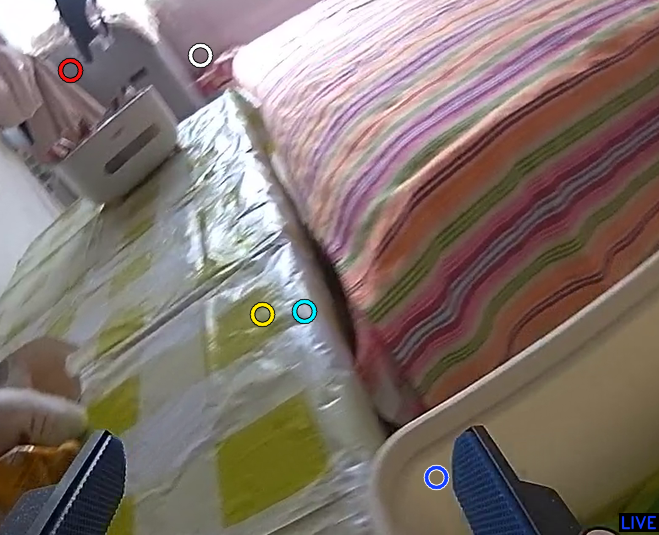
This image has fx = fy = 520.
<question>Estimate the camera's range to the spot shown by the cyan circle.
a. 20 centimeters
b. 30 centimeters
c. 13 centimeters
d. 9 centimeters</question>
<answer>b</answer>
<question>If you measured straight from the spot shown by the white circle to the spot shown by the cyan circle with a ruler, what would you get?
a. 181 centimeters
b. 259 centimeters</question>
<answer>b</answer>
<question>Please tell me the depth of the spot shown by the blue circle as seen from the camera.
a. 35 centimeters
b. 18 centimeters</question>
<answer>b</answer>
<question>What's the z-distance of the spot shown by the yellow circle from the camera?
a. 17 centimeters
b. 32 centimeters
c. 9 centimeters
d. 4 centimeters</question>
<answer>b</answer>
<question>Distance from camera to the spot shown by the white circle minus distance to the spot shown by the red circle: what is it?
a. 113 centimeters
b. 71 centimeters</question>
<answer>b</answer>
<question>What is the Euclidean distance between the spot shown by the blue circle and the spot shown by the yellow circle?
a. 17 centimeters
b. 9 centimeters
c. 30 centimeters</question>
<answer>a</answer>
